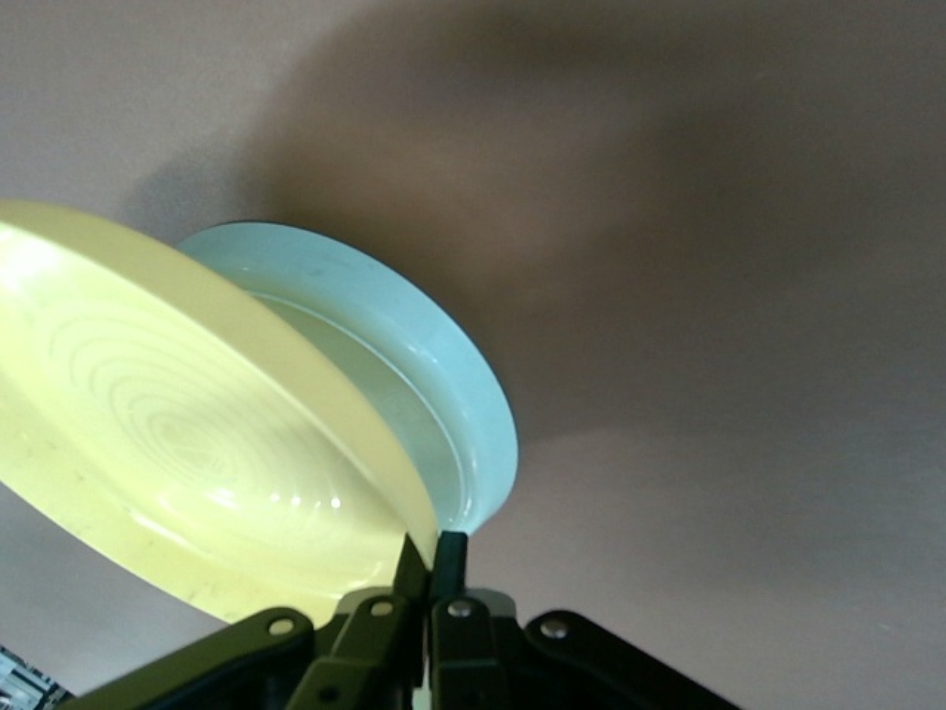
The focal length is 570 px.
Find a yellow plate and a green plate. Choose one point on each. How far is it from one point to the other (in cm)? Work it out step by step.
Yellow plate: at (164, 445), depth: about 18.5 cm
Green plate: at (445, 401), depth: about 19.6 cm
Gap across the image: about 9.2 cm
Depth gap = 19.6 - 18.5 = 1.1 cm
Distance = sqrt(gap across the image^2 + depth gap^2) = sqrt(9.2^2 + 1.1^2) = 9.3 cm
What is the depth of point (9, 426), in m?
0.188
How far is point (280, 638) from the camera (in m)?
0.106
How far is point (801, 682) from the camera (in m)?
0.259
